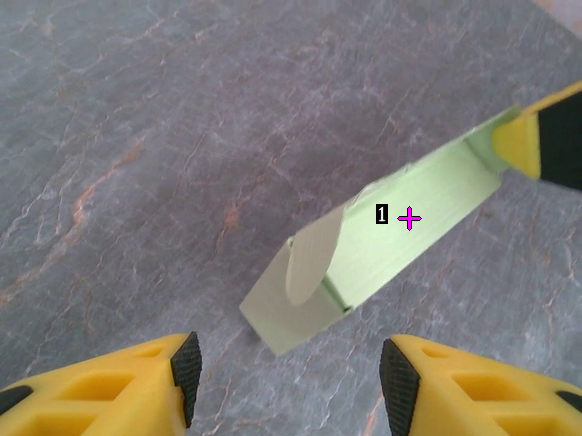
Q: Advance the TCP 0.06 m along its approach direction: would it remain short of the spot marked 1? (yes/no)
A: yes
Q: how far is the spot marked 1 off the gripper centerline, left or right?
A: right by 0.059 m
